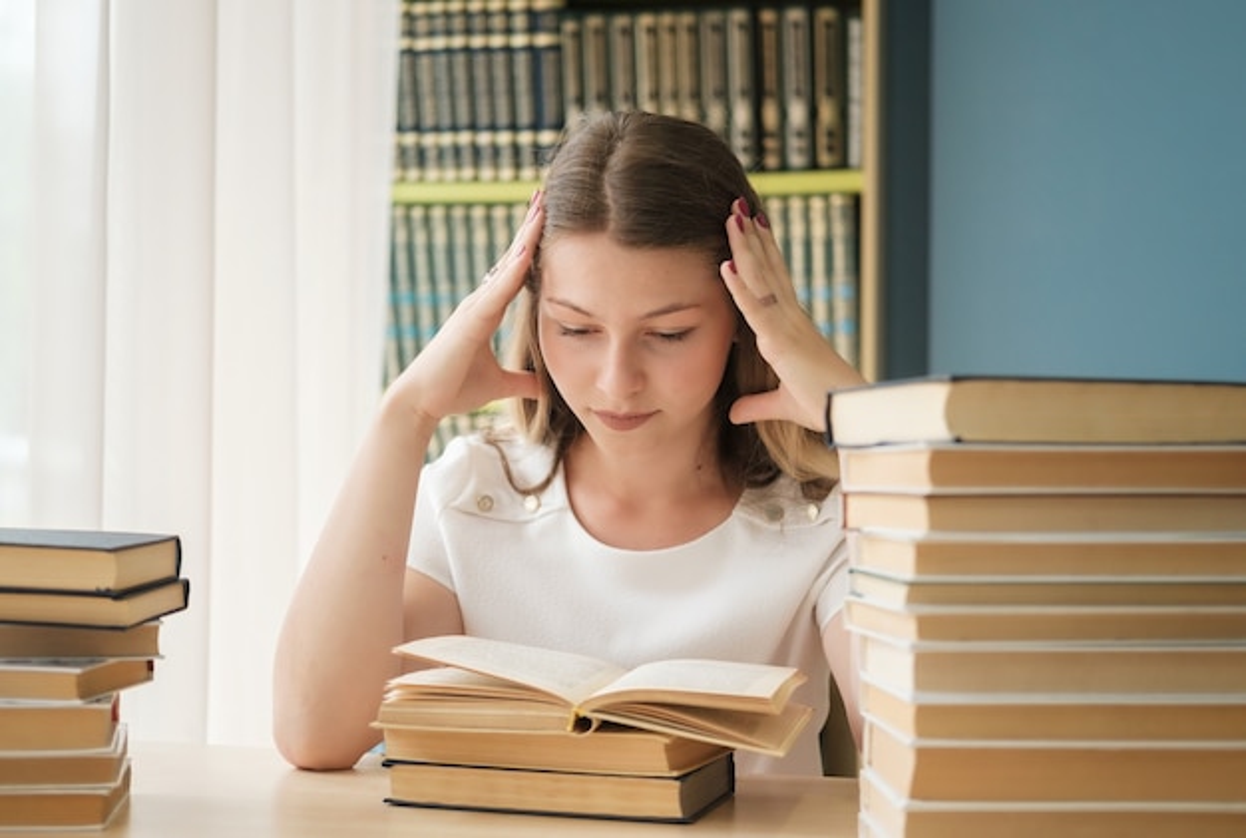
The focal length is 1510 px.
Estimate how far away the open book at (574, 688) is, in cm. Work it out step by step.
Edge pixels: (392, 680), (811, 710)
Physical span ≈ 29.5 cm
Span in pixels = √((811 - 392)² + (710 - 680)²) = 420 px
Depth = focal length · physical span / span in pixels = 1510 · 29.5 / 420 = 106.1 cm
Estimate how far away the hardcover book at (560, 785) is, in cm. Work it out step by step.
Edge pixels: (387, 796), (734, 787)
Physical span ≈ 24.3 cm
Span in pixels = √((734 - 387)² + (796 - 787)²) = 347 px
Depth = focal length · physical span / span in pixels = 1510 · 24.3 / 347 = 105.7 cm
